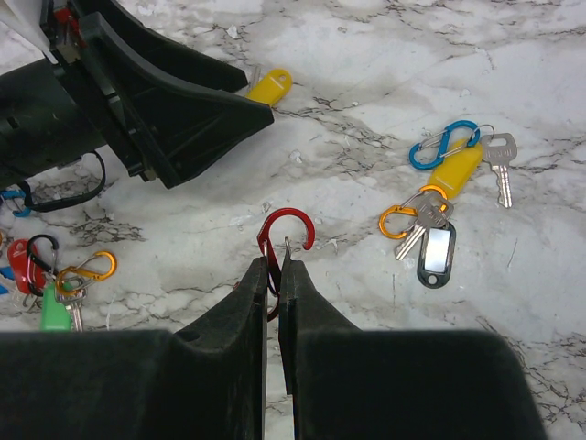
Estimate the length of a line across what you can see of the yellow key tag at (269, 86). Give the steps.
Physical span ≈ 2.1 cm
Endpoints: (262, 79), (281, 98)
Span in the image = √((281 - 262)² + (98 - 79)²) = 27 px
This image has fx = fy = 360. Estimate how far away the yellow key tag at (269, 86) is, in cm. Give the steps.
Distance from the camera = focal length × physical span / span in the image = 360 × 2.1 / 27 = 28.0 cm
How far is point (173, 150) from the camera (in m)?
0.223
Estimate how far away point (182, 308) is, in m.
0.278
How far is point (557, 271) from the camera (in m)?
0.240
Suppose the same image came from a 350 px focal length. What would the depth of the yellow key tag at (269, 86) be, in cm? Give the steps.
Distance from the camera = focal length × physical span / span in the image = 350 × 2.1 / 27 = 27.2 cm
